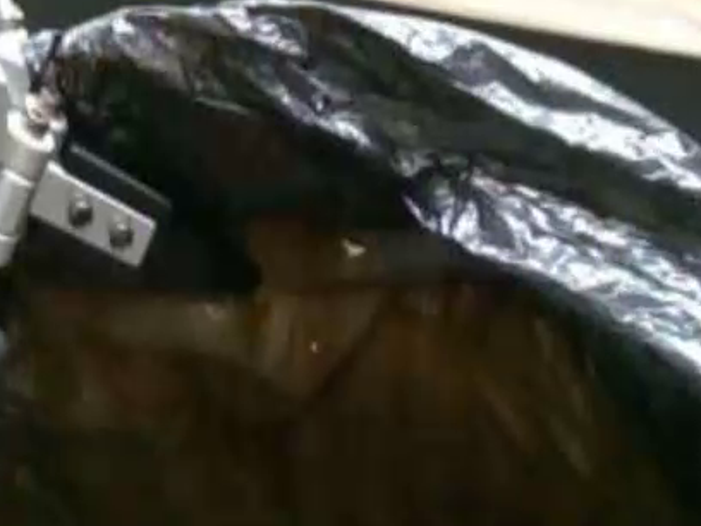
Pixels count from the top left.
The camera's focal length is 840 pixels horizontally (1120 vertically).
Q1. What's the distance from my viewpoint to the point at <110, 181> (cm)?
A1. Around 19.1 cm.

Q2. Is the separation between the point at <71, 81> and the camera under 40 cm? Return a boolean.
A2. True

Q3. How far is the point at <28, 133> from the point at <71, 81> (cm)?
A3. Around 1.2 cm.

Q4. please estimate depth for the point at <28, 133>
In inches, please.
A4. It's 7.0 in away.

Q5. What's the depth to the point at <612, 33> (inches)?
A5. About 18.2 in from the camera.

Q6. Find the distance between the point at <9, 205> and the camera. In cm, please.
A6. I'd say 18.0 cm.

